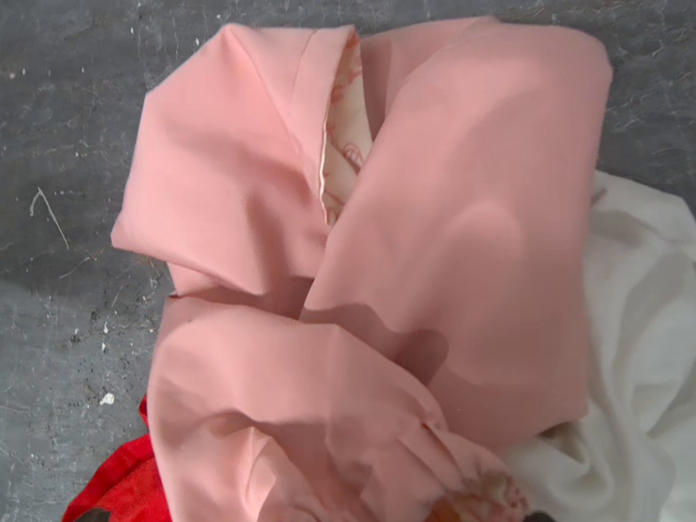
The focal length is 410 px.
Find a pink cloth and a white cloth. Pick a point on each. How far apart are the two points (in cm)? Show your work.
Pink cloth: at (361, 356), depth ~ 14.6 cm
White cloth: at (660, 479), depth ~ 12.7 cm
Difference across the image ~ 9.6 cm
Depth difference = 14.6 - 12.7 = 1.9 cm
Distance = sqrt(difference across the image**2 + depth difference**2) = sqrt(9.6**2 + 1.9**2) = 9.8 cm
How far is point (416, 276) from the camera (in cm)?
15.4
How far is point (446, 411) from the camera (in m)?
0.140
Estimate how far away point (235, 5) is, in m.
0.348
